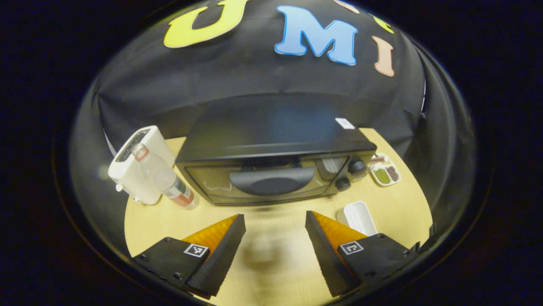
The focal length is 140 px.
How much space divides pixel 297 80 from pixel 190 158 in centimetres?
46.3

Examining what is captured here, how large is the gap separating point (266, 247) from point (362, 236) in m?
0.216

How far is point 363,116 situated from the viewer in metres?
0.565

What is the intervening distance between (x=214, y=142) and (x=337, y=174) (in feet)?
0.677

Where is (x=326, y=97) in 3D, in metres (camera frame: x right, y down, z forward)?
(0.227, -0.274, 0.484)

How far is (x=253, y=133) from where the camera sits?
7.67 inches

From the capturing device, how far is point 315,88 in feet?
1.485

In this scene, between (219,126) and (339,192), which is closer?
(219,126)

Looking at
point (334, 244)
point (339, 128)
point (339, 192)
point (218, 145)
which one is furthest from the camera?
point (339, 192)

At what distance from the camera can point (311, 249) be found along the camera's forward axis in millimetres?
209

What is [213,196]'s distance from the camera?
0.233 meters

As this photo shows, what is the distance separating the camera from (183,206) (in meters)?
0.244

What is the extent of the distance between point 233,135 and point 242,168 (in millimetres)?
59

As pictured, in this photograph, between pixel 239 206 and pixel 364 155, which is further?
pixel 239 206

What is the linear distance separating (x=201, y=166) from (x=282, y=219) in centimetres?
21.1

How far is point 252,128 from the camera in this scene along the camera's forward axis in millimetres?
207

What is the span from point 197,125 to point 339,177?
0.939 ft

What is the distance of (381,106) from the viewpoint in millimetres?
518

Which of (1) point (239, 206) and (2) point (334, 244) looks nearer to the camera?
(2) point (334, 244)

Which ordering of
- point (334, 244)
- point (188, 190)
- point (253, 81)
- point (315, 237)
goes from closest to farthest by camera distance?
point (334, 244) < point (315, 237) < point (188, 190) < point (253, 81)

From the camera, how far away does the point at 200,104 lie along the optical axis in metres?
0.430

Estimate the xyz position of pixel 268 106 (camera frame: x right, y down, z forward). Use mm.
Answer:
(-7, -122, 280)

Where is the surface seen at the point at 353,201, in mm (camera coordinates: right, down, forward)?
(217, 137, 294)
